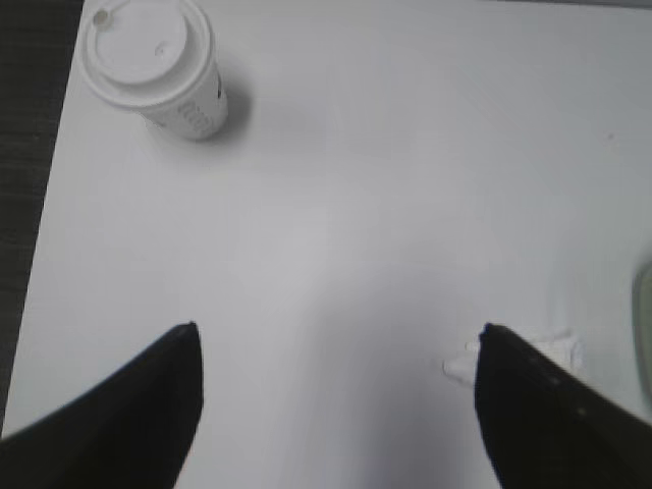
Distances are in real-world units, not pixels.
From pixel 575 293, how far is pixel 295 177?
0.245 metres

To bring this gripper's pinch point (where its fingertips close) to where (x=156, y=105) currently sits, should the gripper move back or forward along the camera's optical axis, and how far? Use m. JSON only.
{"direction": "forward", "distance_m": 0.172}

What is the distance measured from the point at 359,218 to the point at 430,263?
0.069 m

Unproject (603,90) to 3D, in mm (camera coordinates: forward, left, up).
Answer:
(429, -233, 119)

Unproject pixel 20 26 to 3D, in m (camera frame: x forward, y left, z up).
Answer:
(1.258, 0.770, 0.508)

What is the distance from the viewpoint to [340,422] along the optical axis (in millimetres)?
393

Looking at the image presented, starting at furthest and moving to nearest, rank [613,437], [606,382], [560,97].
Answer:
1. [560,97]
2. [606,382]
3. [613,437]

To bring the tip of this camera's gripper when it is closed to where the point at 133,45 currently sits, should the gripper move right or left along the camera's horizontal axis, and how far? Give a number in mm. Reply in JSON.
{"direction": "left", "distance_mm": 112}

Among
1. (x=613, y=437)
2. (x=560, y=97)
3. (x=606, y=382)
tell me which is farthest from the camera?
(x=560, y=97)

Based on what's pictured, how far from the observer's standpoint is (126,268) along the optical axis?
0.420 meters

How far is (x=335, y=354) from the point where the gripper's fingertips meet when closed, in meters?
0.290

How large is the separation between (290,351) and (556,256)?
0.228m

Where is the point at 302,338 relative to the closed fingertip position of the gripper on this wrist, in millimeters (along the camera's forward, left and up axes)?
(285, 24, -55)

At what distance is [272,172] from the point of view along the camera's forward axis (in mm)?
429

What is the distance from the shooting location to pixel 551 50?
43.7 cm

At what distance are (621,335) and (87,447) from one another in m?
0.420

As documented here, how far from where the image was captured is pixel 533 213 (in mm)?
414

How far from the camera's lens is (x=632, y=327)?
395 millimetres

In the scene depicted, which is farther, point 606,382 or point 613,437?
point 606,382

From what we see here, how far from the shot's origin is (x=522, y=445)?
9.4cm

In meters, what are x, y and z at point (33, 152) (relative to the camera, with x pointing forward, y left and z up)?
(1.196, 0.702, 0.185)

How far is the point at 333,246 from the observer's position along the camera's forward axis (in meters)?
0.417

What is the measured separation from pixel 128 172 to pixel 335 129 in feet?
0.598

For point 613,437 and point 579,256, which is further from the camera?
point 579,256

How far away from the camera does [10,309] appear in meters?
1.136

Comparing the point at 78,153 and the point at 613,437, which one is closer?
the point at 613,437

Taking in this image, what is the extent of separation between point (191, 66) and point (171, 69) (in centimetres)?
1.3
